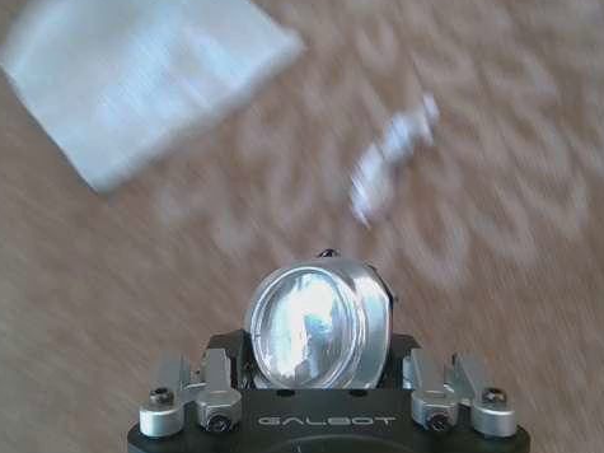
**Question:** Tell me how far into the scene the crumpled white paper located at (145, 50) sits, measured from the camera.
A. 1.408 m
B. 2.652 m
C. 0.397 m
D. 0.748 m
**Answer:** C

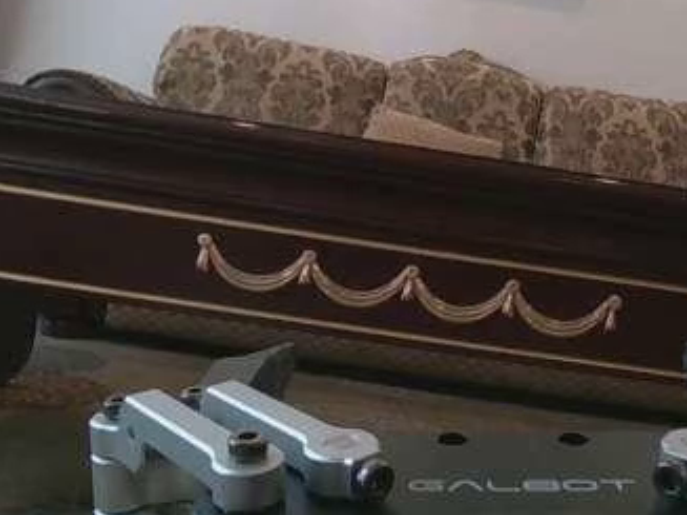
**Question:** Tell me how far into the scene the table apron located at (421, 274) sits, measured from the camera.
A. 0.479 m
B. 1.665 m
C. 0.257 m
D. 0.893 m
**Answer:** D

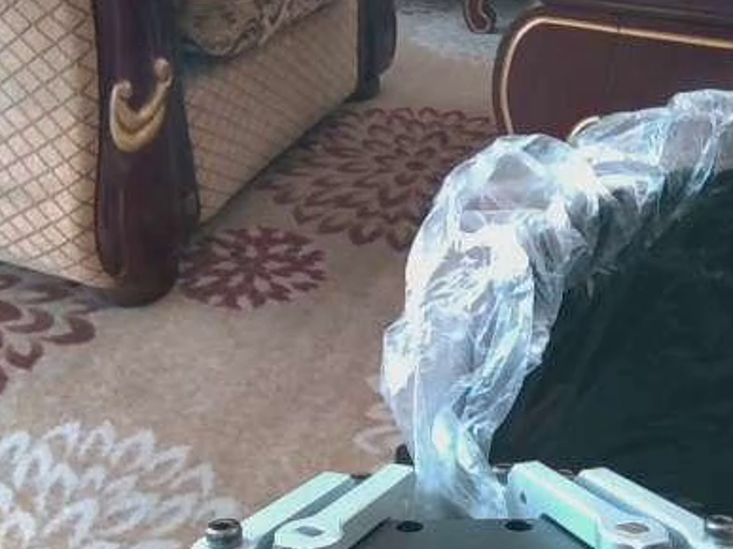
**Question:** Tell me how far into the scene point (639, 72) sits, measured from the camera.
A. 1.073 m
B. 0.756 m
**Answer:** B

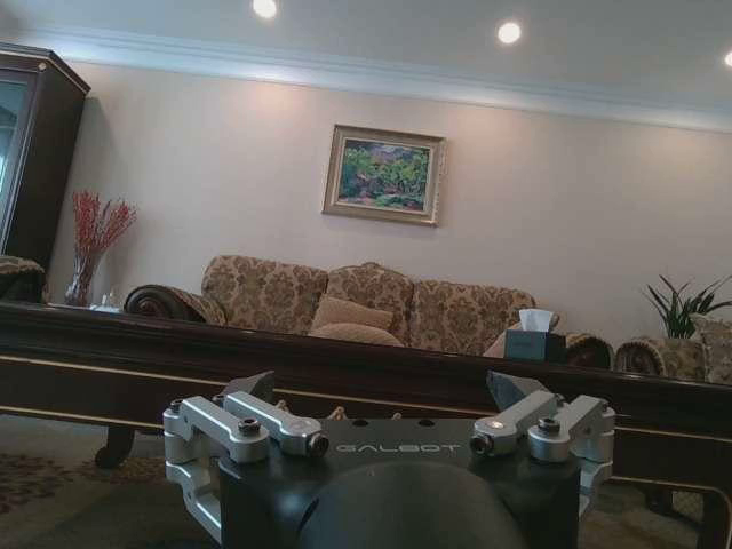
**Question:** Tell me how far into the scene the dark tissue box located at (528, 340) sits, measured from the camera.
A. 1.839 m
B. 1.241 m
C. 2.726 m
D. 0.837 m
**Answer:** B

